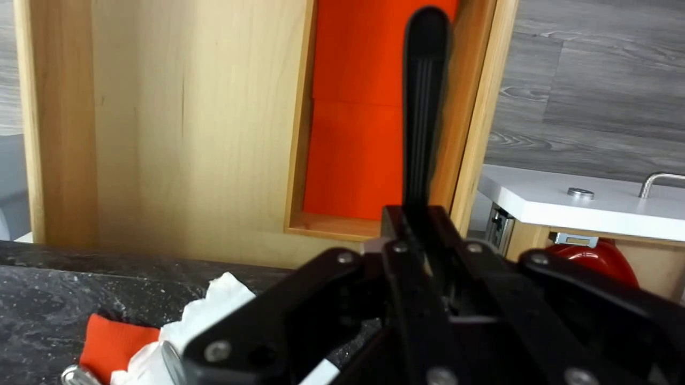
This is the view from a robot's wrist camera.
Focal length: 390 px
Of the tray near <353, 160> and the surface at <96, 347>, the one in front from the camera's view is the surface at <96, 347>.
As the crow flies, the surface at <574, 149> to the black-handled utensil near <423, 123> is 47.1 inches.
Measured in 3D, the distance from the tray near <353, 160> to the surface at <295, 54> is 4.6 inches.
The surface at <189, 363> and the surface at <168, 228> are 15.1 inches apart.
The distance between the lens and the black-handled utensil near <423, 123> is 5.7 inches.
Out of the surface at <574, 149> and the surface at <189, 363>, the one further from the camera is the surface at <574, 149>.
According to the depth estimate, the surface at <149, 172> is 16.1 inches from the camera.
